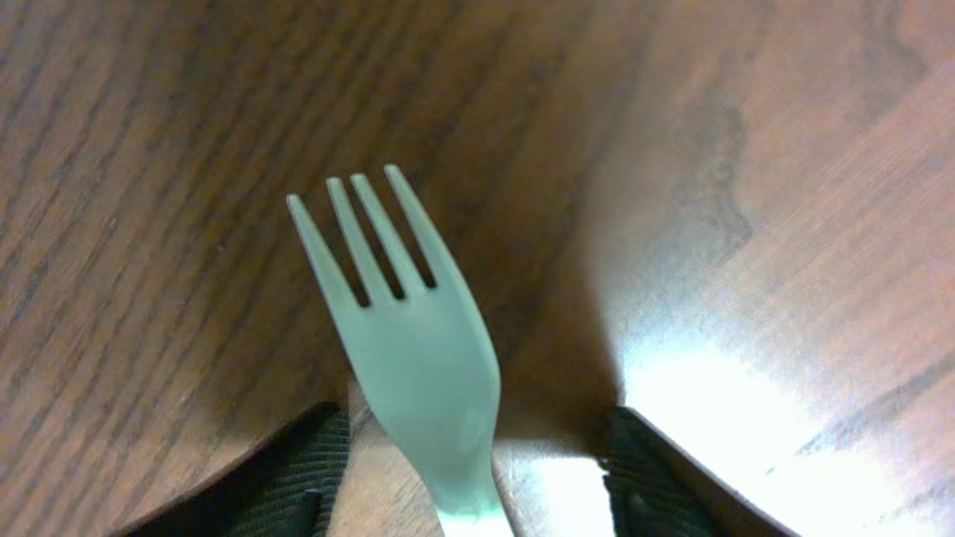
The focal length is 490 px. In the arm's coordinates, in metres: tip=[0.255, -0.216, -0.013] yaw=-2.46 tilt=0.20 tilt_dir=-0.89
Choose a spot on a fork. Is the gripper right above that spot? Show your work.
Fork: at (415, 340)
Spot straight below the gripper: (472, 444)
Offset right in the image ≈ -0.010 m
Offset up in the image ≈ 0.022 m
Image right, in the arm's axes = (cos(yaw), sin(yaw)) = (cos(-2.46), sin(-2.46)) = (-0.777, -0.630)
Image up, in the arm's axes = (-sin(yaw), cos(yaw)) = (0.630, -0.777)
Move = offset right * image right + offset up * image up = -0.010 * (-0.777, -0.630) + 0.022 * (0.630, -0.777) = (0.022, -0.011) m
Target = tip + move = (0.255, -0.216) + (0.022, -0.011) = (0.277, -0.227) m
Distance to move = sqrt(0.022^2 + (-0.011)^2) = 0.025 m
Lined up (within 0.02 m)? 0.025 >= 0.02, so no
